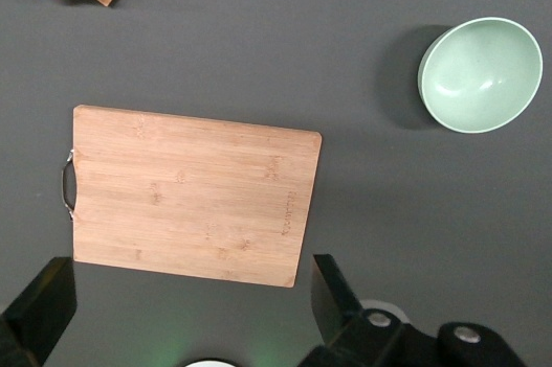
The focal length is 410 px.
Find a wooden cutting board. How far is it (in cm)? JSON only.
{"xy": [190, 197], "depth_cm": 56.2}
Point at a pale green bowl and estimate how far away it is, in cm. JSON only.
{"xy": [481, 71], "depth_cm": 50.1}
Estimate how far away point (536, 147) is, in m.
0.536
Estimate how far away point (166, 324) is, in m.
0.637
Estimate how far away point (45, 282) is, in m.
0.128
